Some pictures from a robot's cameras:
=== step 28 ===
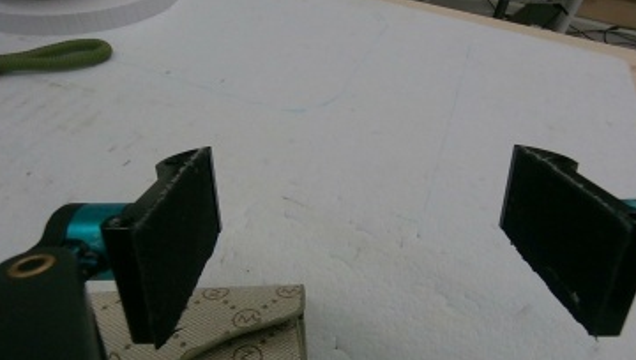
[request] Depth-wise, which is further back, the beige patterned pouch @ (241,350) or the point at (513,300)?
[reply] point at (513,300)
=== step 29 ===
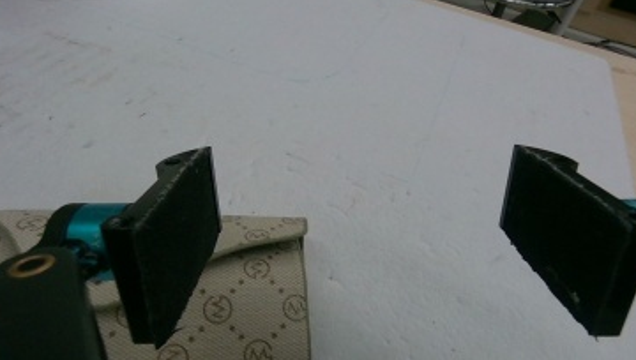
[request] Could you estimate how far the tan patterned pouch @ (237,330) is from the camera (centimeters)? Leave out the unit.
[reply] 11.4
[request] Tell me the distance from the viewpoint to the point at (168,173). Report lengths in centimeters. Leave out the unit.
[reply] 8.8
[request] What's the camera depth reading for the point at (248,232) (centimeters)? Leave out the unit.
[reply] 13.1
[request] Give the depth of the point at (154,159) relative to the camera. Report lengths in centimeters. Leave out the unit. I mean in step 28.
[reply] 20.0
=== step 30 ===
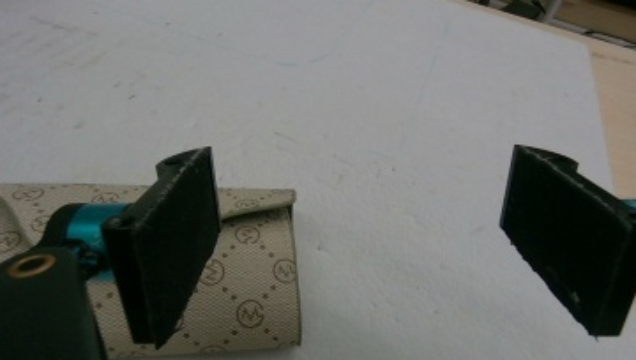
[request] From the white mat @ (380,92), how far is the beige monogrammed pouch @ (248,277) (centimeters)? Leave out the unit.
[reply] 16.6
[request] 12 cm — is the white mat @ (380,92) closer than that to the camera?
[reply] No.
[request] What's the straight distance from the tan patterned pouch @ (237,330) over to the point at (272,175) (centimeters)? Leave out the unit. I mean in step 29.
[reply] 9.1
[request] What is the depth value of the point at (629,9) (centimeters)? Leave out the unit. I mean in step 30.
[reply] 194.6
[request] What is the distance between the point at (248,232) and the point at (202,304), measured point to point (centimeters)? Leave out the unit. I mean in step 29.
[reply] 2.7
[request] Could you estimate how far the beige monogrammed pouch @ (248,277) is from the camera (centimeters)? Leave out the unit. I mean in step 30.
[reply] 12.3
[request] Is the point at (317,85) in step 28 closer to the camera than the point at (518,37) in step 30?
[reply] Yes.
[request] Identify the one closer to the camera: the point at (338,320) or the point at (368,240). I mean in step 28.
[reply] point at (338,320)
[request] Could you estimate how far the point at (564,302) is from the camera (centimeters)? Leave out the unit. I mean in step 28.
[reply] 8.2
